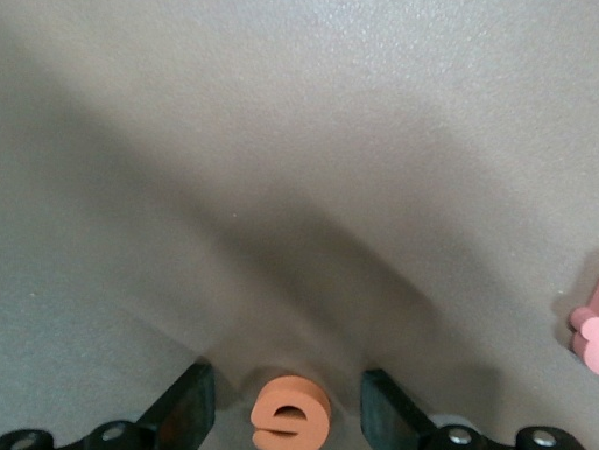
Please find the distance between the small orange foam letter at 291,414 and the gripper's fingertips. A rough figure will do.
Approximately 2 cm.
